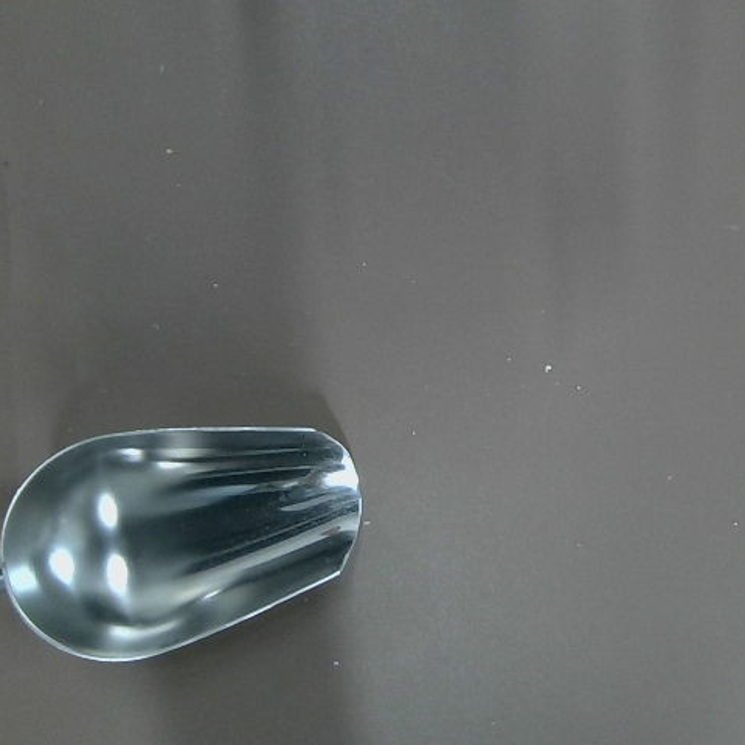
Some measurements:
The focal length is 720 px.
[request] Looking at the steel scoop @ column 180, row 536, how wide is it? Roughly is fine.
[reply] Around 0.09 metres across.
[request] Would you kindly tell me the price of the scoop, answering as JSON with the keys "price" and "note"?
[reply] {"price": null, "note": "I'm sorry, but the price can't be told from the photo."}
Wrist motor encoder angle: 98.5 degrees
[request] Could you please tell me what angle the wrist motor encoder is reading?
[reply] 98.5 degrees
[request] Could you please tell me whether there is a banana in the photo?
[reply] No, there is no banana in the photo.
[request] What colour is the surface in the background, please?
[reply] The surface is grey.
